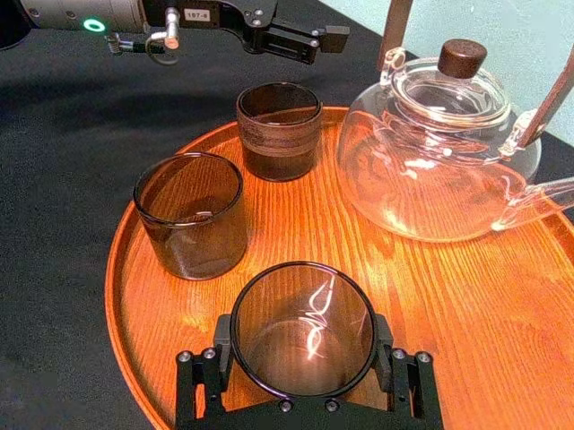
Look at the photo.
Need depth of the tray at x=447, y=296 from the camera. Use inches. About 9.2 in
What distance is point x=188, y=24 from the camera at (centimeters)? About 26.5 cm
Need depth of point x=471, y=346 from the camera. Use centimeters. About 21.1 cm
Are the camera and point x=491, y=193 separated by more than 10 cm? Yes
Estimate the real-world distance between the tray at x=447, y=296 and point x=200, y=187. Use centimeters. About 18.9 cm
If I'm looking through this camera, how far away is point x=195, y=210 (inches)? About 10.9 in
